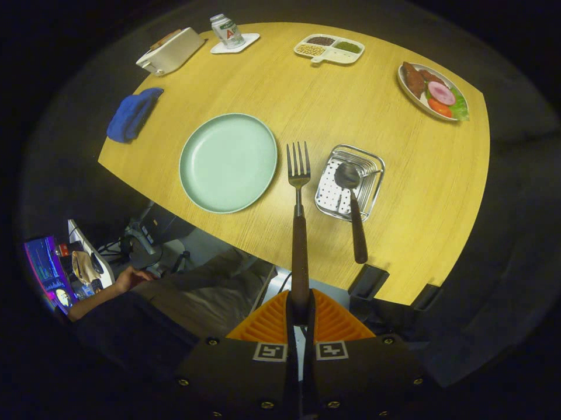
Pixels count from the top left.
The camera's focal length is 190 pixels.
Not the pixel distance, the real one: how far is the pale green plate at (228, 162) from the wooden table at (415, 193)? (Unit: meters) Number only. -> 0.363
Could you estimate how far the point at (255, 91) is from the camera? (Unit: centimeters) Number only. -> 33.7
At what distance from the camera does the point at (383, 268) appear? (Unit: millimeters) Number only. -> 314
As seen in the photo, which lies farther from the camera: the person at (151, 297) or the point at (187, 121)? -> point at (187, 121)
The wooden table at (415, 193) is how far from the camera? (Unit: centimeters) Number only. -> 29.4
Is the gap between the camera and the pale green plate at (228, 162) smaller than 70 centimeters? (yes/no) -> Yes.
